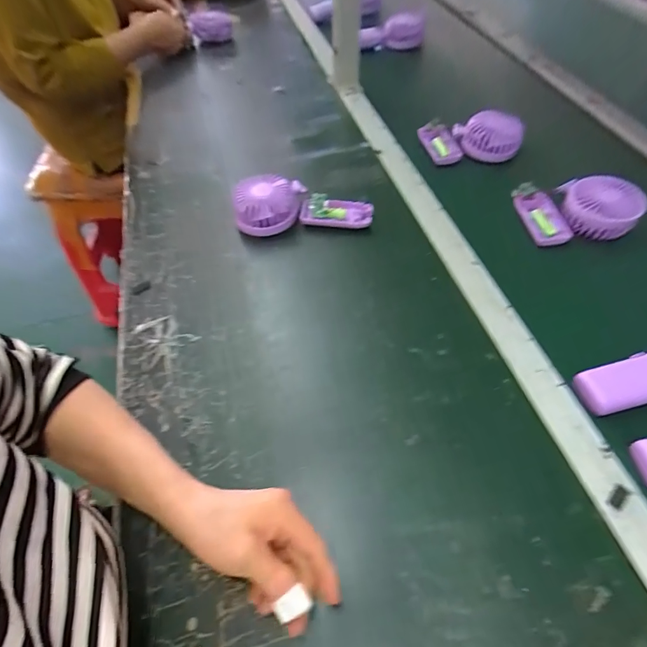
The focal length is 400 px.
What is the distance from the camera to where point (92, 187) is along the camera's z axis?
1.039 m

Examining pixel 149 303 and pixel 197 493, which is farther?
pixel 149 303

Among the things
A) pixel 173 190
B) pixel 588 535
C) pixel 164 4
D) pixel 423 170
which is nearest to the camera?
pixel 588 535

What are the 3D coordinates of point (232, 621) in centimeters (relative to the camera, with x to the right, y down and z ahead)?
(-6.8, 22.3, 30.3)

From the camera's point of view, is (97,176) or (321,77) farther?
(97,176)

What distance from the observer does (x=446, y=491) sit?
0.347m

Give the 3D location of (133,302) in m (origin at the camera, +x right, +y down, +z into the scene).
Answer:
(-0.232, -0.026, 0.490)

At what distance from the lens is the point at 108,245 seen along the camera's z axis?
1.401m

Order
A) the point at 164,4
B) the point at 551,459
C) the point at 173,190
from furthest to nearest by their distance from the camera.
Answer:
the point at 164,4 > the point at 173,190 > the point at 551,459

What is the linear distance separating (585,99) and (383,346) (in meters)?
0.706

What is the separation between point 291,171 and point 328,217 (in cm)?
16.1

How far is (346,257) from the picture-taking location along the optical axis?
1.685 ft

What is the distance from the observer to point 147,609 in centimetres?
30.8

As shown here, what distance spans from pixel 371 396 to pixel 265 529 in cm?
16.3

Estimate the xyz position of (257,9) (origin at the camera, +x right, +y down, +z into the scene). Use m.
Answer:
(-0.149, -0.707, 0.901)

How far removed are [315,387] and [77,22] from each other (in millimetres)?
902

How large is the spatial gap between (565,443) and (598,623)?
133mm

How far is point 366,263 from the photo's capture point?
1.643 feet

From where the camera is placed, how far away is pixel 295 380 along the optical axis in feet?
1.355

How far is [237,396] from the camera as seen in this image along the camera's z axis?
1.346ft

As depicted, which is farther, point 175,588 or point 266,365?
point 266,365

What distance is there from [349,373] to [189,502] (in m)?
0.189

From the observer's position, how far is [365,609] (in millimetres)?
305
